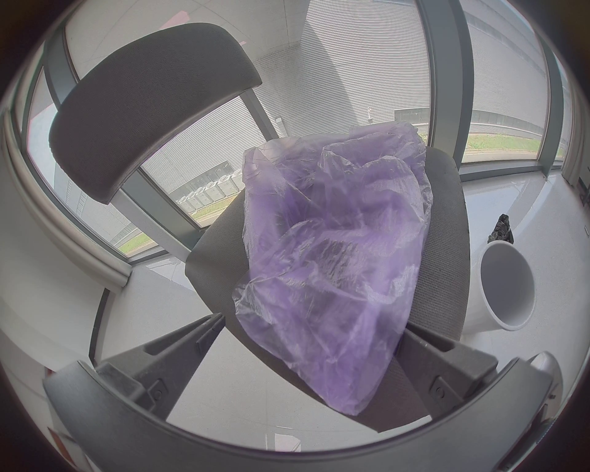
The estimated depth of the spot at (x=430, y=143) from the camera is 523 millimetres.
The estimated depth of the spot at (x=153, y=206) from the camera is 676 millimetres.
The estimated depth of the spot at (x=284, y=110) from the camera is 479 millimetres.
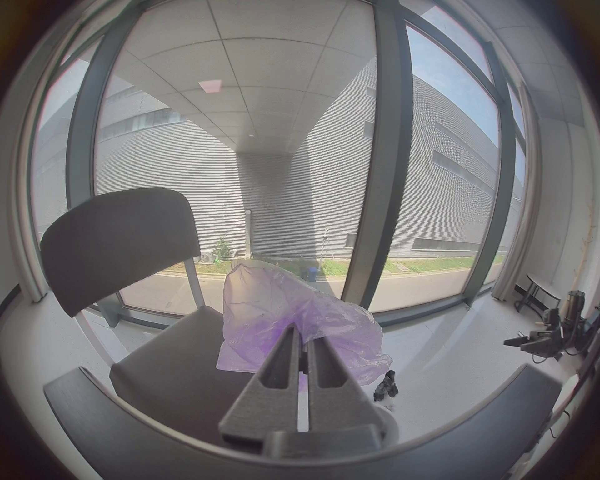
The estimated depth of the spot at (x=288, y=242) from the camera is 697 millimetres.
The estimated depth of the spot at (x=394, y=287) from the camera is 907 millimetres.
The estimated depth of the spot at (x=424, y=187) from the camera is 683 millimetres.
